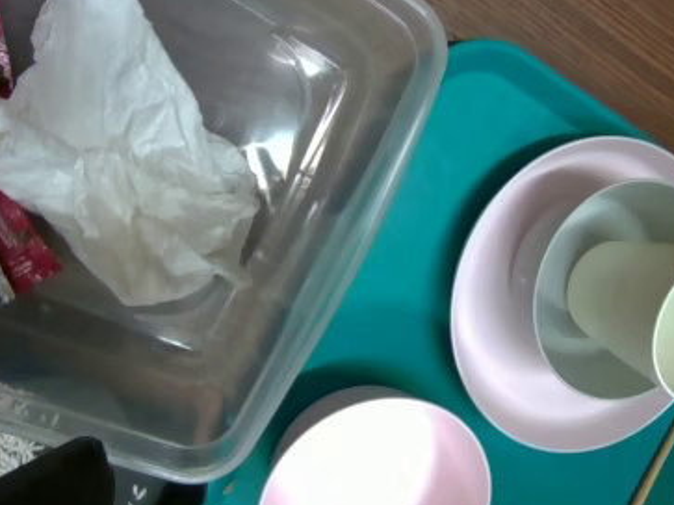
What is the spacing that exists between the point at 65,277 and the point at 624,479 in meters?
0.362

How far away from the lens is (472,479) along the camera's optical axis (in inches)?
12.42

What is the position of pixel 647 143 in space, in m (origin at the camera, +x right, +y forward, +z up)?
(0.177, 0.327, 0.062)

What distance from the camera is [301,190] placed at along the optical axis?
307 mm

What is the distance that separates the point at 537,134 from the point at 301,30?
5.54 inches

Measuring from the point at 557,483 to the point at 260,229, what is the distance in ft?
0.827

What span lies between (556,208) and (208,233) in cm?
19.0

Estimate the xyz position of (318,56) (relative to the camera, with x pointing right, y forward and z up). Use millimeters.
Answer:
(-8, 298, 95)

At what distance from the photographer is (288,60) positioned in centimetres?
29.5

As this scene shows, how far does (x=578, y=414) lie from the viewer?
358 millimetres

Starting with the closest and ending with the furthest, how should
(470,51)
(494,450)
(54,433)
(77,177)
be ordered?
(54,433)
(77,177)
(470,51)
(494,450)

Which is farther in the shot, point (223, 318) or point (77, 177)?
point (223, 318)

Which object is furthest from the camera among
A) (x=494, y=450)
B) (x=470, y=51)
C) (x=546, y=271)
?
(x=494, y=450)

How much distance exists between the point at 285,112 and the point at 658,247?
0.658 ft

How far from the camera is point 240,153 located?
29.1 cm

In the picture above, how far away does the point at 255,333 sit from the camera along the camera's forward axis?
1.000 feet

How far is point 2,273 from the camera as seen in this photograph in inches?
9.74

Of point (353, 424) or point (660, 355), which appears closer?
point (660, 355)

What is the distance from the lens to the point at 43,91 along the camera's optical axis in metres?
0.243

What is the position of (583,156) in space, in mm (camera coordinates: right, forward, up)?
(139, 327, 54)

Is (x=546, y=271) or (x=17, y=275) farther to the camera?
(x=546, y=271)

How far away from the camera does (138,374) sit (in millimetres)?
298

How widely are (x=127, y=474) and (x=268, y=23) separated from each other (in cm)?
23.0
